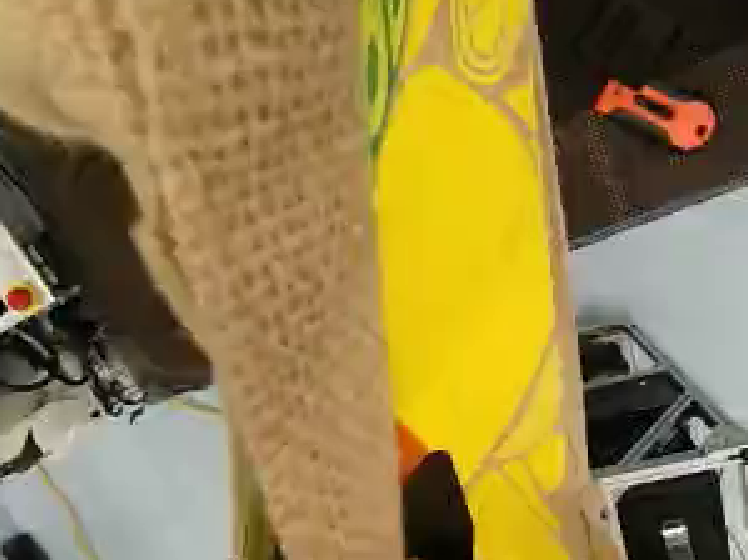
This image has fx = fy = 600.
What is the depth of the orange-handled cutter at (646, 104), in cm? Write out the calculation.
Physical size ≈ 9.9 cm
Endpoints: (607, 86), (711, 135)
Size in the image = √((711 − 607)² + (135 − 86)²) = 115 px
Distance from the camera = focal length × physical size ÷ size in the image = 600 × 9.9 ÷ 115 = 51.7 cm
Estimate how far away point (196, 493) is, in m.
1.442
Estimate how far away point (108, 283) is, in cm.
61.6
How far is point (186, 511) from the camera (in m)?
1.462
